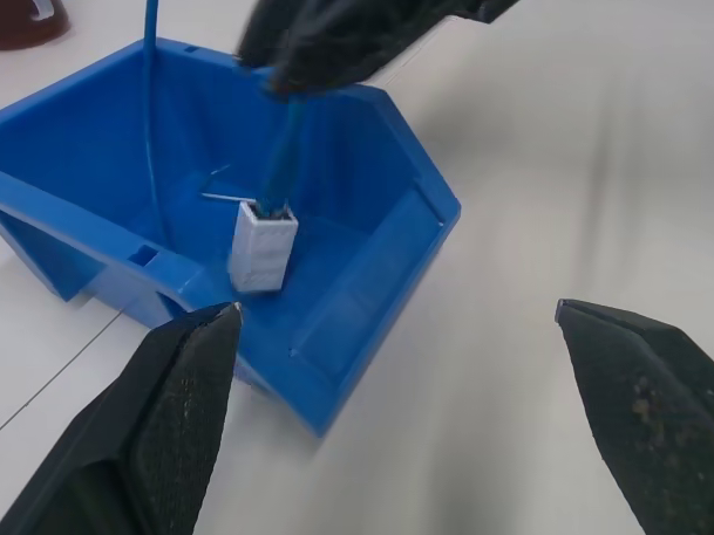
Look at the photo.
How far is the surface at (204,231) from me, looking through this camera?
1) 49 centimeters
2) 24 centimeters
2
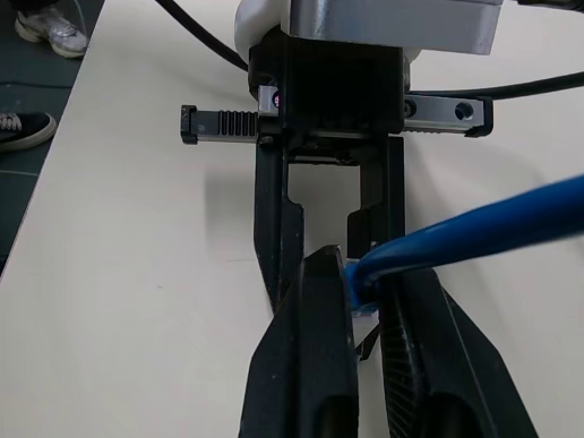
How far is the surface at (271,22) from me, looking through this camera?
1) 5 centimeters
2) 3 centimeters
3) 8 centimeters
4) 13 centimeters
4
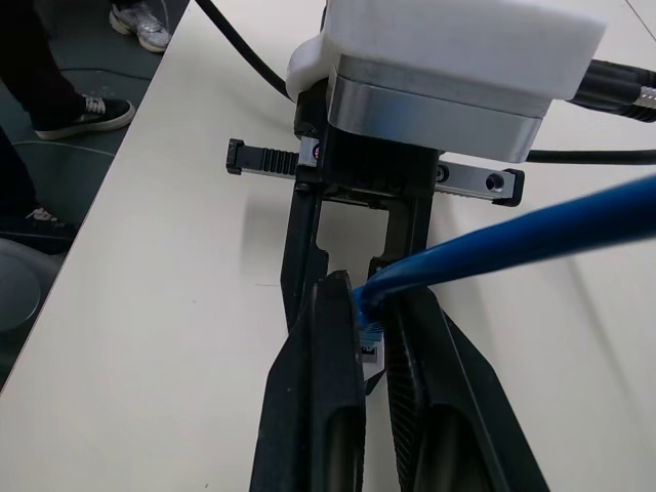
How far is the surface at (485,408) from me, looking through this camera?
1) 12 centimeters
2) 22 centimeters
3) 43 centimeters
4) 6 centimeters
4
